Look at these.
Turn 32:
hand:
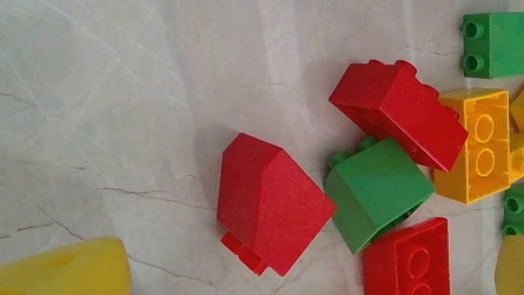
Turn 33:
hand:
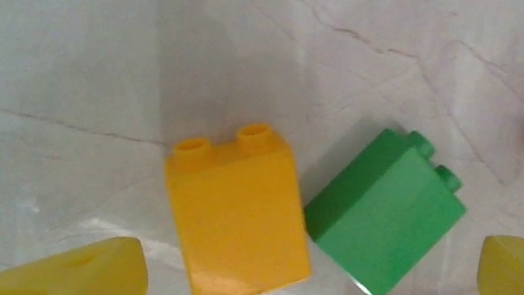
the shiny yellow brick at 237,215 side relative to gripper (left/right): Left
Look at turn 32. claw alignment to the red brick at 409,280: Right by 4.2 cm, then down by 8.4 cm
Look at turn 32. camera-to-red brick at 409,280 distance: 19.1 cm
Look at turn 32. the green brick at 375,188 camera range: 17.4 cm
